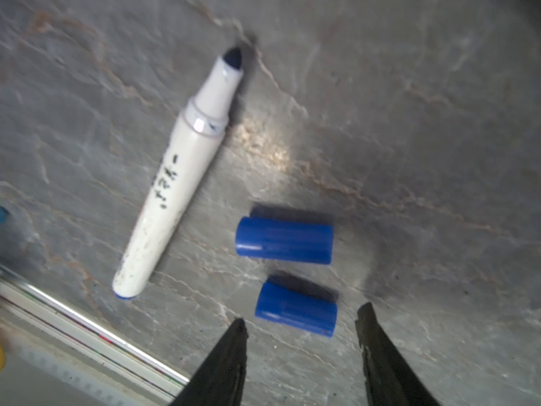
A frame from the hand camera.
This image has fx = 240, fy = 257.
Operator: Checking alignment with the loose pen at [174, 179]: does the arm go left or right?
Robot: left
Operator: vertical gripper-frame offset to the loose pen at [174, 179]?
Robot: up by 5.6 cm
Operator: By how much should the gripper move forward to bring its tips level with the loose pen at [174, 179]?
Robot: about 1.0 cm
